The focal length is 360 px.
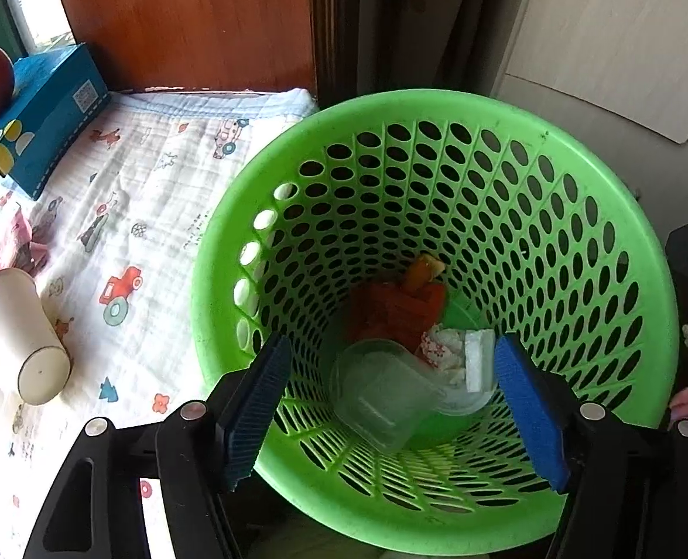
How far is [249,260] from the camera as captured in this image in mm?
201

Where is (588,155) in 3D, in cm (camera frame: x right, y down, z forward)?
(16.5, -8.3, 19.4)

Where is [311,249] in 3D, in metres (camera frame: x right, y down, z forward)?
(-0.025, -0.023, 0.277)

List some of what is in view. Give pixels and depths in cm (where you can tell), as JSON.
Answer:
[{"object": "clear plastic container", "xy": [386, 403]}, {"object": "green basket", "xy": [596, 219], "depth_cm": 20.3}]

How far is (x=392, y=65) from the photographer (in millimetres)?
566

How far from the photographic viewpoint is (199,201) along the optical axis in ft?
0.807

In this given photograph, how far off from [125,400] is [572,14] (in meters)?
0.601

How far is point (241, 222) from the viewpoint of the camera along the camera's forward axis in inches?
7.32

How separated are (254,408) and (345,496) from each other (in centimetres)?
6.9

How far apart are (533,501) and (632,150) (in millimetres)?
615

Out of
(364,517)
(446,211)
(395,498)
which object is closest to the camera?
(364,517)

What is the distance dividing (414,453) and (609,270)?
8.91 inches

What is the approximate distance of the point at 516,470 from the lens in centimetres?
17.5

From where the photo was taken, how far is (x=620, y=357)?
17.0cm

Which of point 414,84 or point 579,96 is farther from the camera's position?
point 414,84

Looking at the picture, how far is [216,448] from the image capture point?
7.4cm

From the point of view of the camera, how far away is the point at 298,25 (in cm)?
22.9

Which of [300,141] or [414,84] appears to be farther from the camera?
[414,84]
